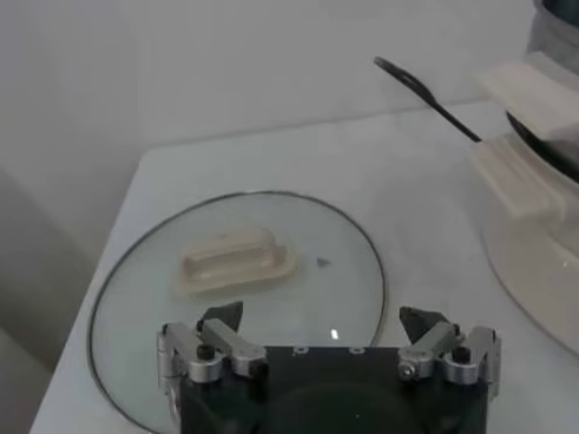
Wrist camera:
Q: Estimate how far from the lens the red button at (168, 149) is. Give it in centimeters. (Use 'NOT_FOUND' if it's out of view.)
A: NOT_FOUND
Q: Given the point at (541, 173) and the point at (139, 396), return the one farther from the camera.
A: The point at (139, 396).
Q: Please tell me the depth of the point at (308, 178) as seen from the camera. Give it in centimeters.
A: Around 49.1 centimetres.
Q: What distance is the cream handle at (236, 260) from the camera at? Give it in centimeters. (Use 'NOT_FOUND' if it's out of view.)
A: Around 34.0 centimetres.
